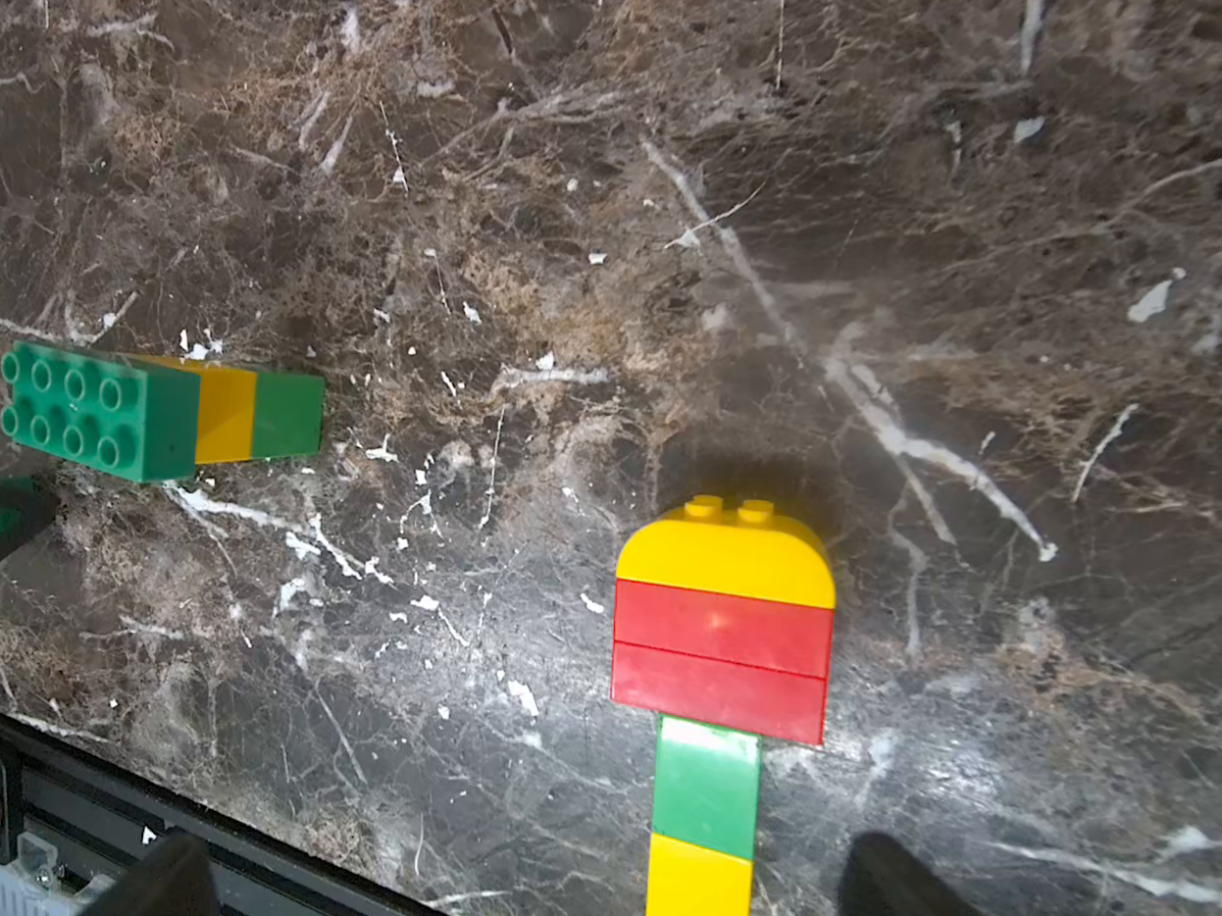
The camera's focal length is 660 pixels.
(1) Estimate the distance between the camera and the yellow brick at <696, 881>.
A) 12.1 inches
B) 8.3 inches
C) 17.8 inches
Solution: B)
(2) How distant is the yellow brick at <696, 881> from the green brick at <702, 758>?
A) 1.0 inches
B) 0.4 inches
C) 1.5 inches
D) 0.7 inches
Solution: C)
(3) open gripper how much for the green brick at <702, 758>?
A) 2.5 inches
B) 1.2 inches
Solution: B)
